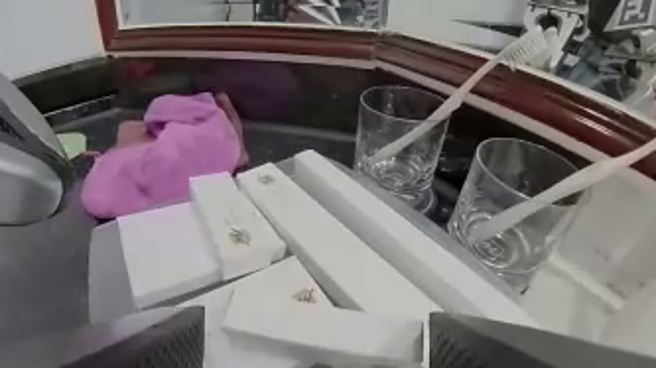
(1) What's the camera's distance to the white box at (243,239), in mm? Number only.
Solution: 144
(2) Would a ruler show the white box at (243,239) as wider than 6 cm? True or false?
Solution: False
